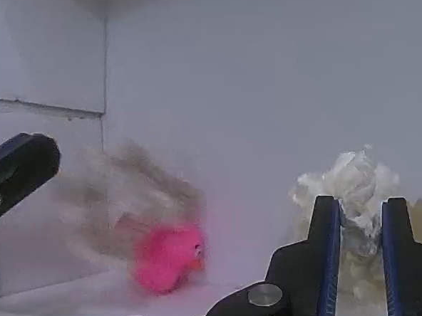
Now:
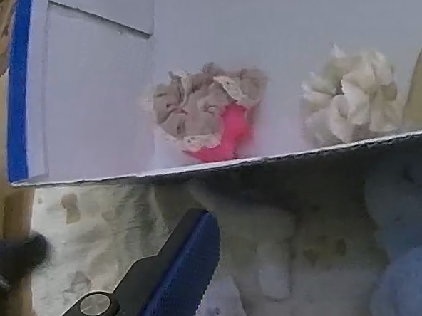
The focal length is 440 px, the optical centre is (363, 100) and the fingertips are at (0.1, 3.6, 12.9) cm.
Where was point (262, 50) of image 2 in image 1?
[212, 161]
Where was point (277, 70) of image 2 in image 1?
[219, 192]
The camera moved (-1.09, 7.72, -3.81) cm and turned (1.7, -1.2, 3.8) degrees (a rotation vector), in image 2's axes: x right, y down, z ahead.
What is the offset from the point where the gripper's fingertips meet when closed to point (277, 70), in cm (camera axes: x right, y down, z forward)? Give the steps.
Match in image 1: (219, 192)
Lens distortion: large, but it has little effect on this depth
Corrected for the turn = (219, 192) rotated by (-1.7, 1.2, -3.8) degrees = (235, 214)
Shift in y = 214 - 70 = 144 px
Pixels from centre = 214 - 100 = 114 px
Depth = (focal length · move down - pixels from centre · move ahead) / shift = (440 · 7.72 - 114 · (-3.81)) / 144 = (3396.8 - (-434.34)) / 144 = 3831.14 / 144 = 26.6 cm
Right of the camera = (x - centre x) · depth / focal length = (277 - 363) · 26.6 / 440 = -5.2 cm
Down from the camera = (y - centre y) · depth / focal length = (70 - 100) · 26.6 / 440 = -1.8 cm
Offset = (right, down, depth) - fingertips = (-5.2, -1.8, 26.6) - (0.1, 3.6, 12.9) = (-5.3, -5.4, 13.7) cm
Between the fingers? no
